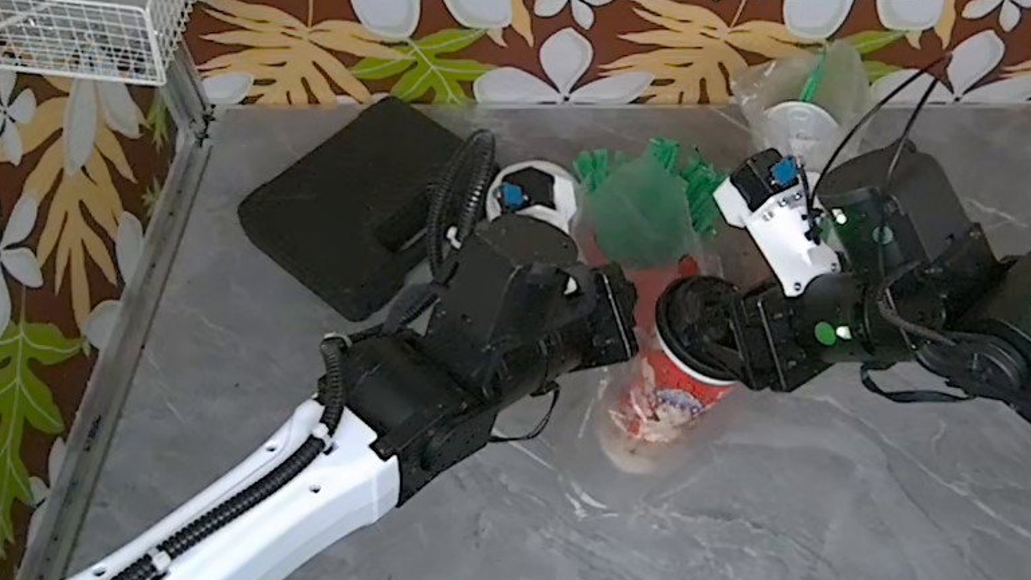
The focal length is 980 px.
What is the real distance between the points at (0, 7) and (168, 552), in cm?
51.5
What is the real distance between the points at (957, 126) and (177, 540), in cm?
103.4
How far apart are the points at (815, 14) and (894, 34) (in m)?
0.106
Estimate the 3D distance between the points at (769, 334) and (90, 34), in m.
0.586
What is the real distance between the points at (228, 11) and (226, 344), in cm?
39.9
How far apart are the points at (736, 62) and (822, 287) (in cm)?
63.2
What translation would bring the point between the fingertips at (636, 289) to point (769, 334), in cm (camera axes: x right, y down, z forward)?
7.9, 1.6, -16.0
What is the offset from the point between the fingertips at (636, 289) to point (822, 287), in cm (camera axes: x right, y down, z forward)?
11.3, -1.3, -15.6
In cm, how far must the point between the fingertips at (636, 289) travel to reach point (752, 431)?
26.9
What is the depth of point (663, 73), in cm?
123.3
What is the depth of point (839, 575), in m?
0.876
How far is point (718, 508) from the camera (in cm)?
91.6
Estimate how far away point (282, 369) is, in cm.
100.2
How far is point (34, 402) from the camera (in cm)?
93.2
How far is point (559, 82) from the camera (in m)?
1.244
